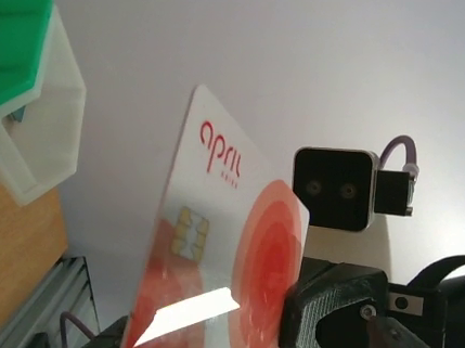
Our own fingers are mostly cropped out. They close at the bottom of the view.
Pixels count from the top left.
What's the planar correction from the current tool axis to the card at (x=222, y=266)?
0.007 metres left, 0.018 metres up.
